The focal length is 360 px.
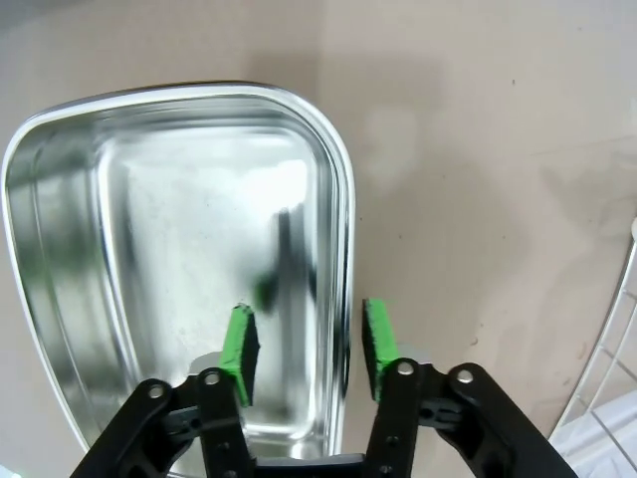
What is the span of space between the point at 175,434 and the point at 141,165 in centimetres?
11.4

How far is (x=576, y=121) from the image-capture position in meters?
0.131

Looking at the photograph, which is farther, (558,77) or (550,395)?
(550,395)

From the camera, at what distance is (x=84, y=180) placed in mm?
147

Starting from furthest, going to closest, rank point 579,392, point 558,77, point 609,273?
point 579,392 → point 609,273 → point 558,77

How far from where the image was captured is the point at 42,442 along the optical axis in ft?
0.778

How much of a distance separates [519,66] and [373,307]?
121 mm

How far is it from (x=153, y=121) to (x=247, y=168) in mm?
47

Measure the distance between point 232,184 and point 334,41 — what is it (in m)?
0.073

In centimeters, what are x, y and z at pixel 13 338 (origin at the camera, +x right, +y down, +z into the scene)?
(-22.7, 6.8, 19.5)

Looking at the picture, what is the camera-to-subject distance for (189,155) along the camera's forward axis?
14.6 cm

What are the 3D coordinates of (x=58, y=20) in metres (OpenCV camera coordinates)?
(-0.137, -0.119, 0.127)

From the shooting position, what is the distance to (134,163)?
0.148 meters

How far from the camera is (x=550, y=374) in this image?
17.4cm

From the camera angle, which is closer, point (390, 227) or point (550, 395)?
point (390, 227)

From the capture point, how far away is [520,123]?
135 millimetres

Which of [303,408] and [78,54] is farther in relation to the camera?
[303,408]

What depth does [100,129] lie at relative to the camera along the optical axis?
0.138 m

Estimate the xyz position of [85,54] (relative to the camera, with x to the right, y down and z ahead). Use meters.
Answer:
(-0.114, -0.095, 0.134)

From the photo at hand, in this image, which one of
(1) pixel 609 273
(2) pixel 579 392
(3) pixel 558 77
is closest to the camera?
(3) pixel 558 77

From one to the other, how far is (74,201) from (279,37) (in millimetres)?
121

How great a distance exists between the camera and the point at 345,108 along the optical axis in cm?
13.9

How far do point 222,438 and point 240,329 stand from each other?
0.177ft
